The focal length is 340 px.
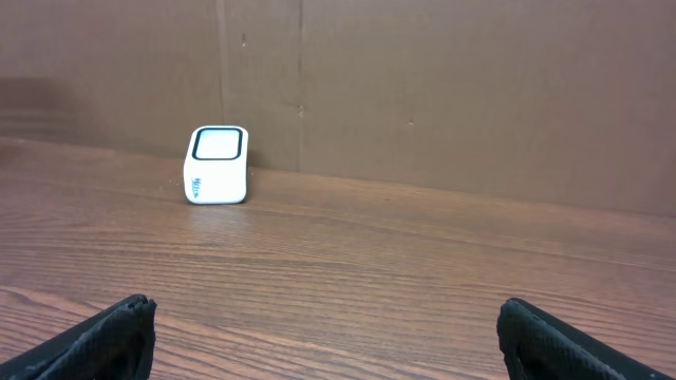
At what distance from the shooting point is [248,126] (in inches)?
25.13

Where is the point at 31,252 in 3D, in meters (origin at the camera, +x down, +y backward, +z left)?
(0.075, -0.394, 0.353)

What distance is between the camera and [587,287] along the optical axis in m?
0.397

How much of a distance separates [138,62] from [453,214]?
62.3 centimetres

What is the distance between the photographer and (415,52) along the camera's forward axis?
53.6cm

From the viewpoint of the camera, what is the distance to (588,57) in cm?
49.5

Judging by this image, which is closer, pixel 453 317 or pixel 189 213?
pixel 453 317

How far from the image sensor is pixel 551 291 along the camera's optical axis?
38.6cm

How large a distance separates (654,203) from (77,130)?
1093mm

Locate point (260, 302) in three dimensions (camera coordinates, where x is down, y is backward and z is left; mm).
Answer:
(115, -346, 76)

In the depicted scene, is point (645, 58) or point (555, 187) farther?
point (555, 187)

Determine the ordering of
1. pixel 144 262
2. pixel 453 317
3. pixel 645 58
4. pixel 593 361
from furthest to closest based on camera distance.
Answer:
pixel 645 58 → pixel 144 262 → pixel 453 317 → pixel 593 361

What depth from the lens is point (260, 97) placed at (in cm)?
61.2

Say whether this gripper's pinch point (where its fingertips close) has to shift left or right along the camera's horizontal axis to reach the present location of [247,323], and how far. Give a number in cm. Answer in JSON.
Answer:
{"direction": "left", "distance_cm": 8.2}

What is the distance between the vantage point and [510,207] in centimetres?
57.2

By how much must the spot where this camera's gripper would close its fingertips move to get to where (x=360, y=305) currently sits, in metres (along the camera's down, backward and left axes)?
(0.085, -0.256, -0.027)

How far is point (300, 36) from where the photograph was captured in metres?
0.559

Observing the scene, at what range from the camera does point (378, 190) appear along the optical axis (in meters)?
0.601

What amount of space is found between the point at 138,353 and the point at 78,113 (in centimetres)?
80.3

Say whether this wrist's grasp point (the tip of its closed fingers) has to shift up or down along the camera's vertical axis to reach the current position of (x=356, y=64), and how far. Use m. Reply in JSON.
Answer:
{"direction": "up", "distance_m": 0.237}

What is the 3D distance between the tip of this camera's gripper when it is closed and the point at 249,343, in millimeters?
242

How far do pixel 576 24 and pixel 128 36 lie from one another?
73.1cm

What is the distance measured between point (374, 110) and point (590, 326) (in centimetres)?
41.2

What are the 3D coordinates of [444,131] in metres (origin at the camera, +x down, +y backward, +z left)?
(-0.096, -0.576, -0.184)

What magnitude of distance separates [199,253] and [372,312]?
0.217 metres

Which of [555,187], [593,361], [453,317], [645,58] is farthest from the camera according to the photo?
[555,187]
